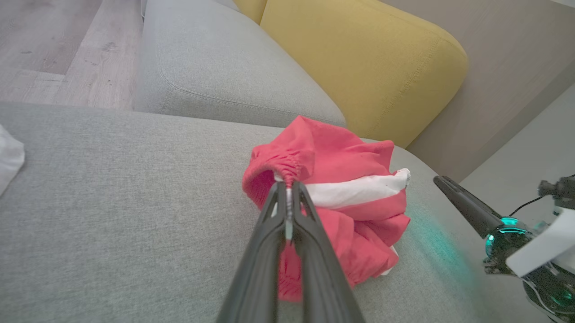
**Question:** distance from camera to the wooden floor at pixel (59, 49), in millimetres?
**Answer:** 885 millimetres from the camera.

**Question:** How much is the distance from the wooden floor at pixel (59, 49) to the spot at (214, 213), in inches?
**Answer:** I get 50.4 inches.

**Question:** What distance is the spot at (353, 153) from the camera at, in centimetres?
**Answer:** 28.2 centimetres.

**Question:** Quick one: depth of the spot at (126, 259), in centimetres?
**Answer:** 14.3 centimetres or so.

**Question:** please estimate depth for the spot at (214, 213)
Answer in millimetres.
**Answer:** It's roughly 195 millimetres from the lens.

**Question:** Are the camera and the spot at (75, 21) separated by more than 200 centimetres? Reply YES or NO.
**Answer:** NO.

